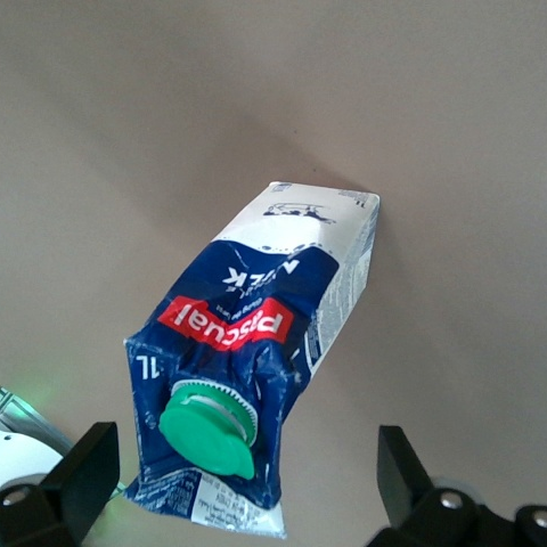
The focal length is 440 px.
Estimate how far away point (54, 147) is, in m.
0.341
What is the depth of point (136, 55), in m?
0.287
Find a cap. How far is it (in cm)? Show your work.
Location: (209, 426)
Endpoints: (160, 421), (256, 435)
Size in pixels = √((256 - 160)² + (435 - 421)²) = 97 px
Actual size ≈ 3.1 cm
Depth = focal length × actual size / size in pixels = 440 × 3.1 / 97 = 14.1 cm
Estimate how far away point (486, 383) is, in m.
0.326
